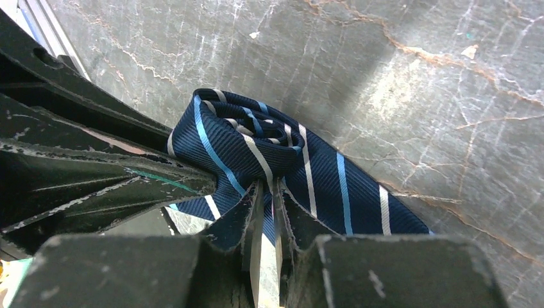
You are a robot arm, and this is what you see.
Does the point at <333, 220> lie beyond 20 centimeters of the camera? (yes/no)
No.
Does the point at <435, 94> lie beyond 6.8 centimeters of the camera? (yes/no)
Yes.
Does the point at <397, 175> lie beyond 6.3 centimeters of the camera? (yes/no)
Yes.
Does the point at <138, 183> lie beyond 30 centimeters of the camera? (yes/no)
No.
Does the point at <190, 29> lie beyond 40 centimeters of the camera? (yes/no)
No.
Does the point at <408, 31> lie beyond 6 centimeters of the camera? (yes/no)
Yes.
